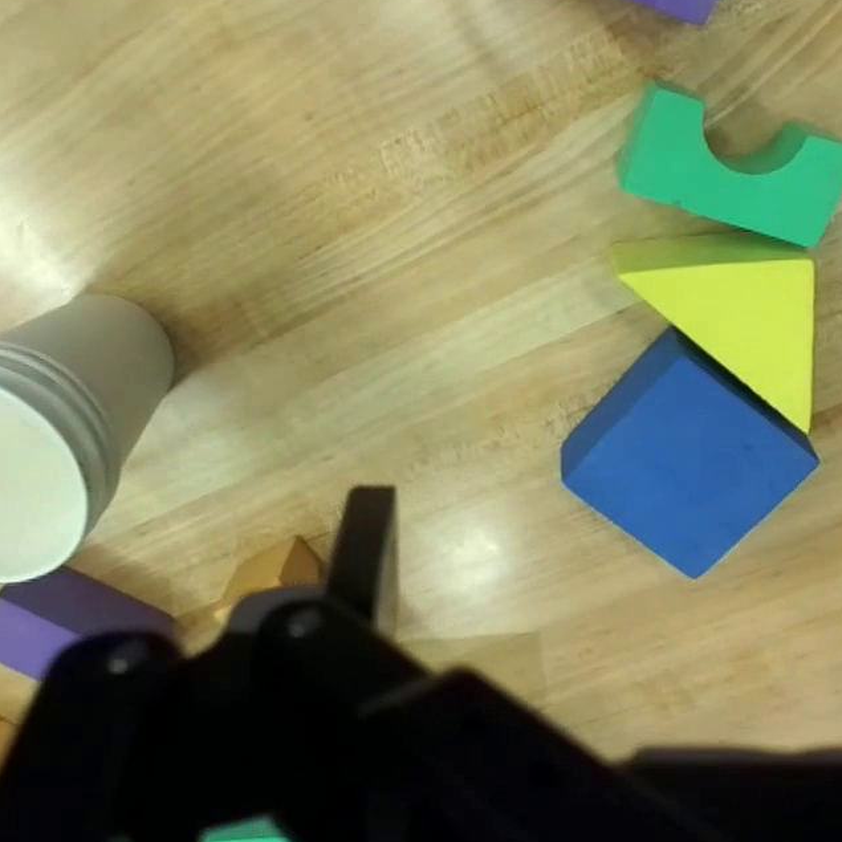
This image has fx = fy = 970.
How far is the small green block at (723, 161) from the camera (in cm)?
34.4
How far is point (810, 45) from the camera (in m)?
0.358
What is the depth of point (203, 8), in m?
0.368
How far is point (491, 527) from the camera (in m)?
0.456
